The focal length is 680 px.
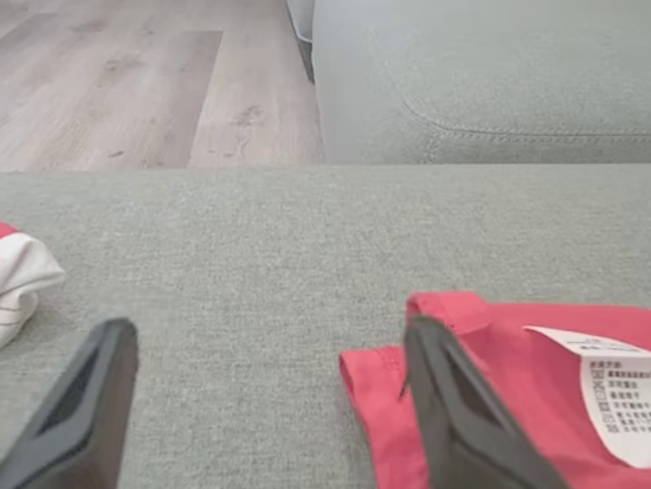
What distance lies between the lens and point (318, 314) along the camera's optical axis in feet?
0.837

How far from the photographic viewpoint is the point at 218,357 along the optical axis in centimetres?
23.1

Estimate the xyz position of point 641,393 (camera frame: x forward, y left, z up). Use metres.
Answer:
(0.189, -0.086, -0.041)

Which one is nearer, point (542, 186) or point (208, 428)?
point (208, 428)

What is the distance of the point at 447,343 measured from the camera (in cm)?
9.8

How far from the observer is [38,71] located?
1.824 metres

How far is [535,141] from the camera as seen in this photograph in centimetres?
58.6

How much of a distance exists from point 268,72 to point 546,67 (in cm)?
129.6

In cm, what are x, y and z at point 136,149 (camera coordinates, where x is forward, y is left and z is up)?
(137.8, 38.4, 19.4)

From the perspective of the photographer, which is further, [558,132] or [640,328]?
[558,132]

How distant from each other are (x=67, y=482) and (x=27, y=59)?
209.9cm

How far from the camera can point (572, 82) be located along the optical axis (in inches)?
24.62

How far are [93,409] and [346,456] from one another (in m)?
0.126

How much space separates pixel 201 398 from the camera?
21.4 centimetres

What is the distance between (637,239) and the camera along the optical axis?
0.314 m

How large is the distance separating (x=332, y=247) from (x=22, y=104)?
4.938ft

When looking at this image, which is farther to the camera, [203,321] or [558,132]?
[558,132]

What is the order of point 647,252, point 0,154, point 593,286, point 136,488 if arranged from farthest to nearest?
point 0,154, point 647,252, point 593,286, point 136,488

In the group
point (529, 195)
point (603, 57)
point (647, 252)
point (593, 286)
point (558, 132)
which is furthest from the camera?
point (603, 57)

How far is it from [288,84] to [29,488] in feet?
5.778

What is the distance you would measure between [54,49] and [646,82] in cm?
184.2

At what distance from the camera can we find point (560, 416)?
0.188m

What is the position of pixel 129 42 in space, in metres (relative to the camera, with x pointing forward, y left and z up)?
(2.118, 0.610, 0.631)
